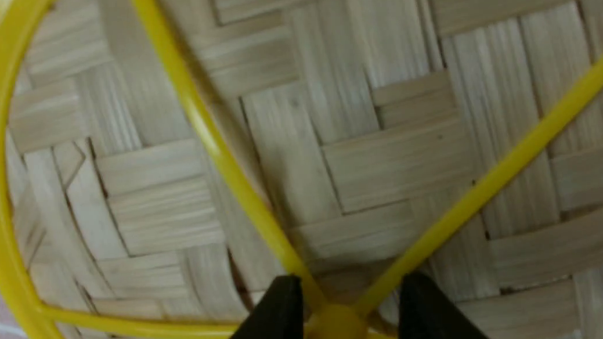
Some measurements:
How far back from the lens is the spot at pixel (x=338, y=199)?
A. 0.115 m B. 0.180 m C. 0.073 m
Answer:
A
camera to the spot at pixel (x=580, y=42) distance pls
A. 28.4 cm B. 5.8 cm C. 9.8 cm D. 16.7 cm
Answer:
C
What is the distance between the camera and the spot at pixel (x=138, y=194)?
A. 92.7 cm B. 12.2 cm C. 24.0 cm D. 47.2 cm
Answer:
B
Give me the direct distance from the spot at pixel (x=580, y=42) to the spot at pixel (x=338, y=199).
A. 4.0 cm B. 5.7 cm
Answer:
B
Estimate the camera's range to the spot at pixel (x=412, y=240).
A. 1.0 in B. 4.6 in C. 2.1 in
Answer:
B
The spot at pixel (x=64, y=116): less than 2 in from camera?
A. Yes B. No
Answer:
B
